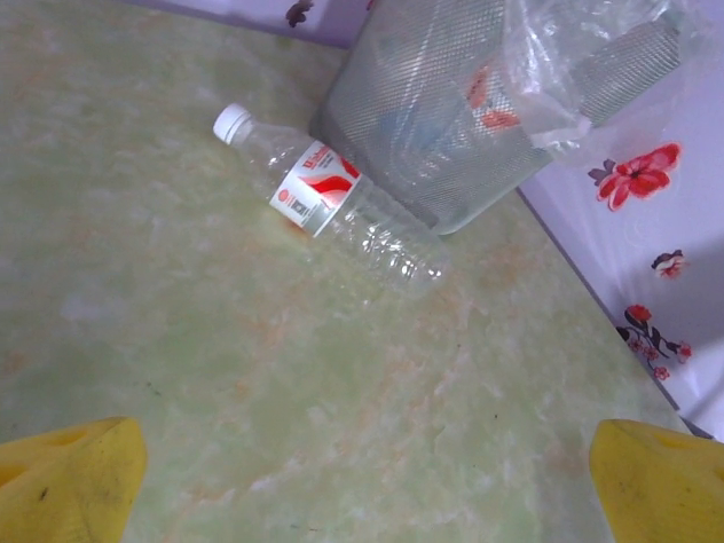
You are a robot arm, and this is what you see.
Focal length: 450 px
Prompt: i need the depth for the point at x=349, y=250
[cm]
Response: 38.4 cm

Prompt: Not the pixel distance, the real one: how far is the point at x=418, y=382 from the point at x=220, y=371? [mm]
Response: 168 mm

